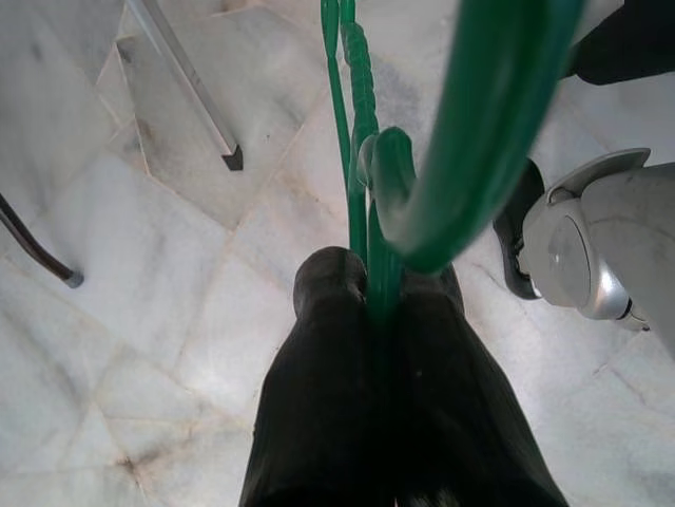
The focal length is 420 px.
viewer distance to pixel (206, 183) (cm): 63.0
range to pixel (432, 167) (cm): 8.2
lens-to-pixel (205, 400) distance (cm): 72.3
point-to-point distance pixel (220, 392)–pixel (432, 167) (cm): 70.9
depth of pixel (448, 124) (cm): 7.9
pixel (206, 183) / pixel (61, 471) distance (cm): 66.6
pixel (553, 409) observed depth (cm): 62.8
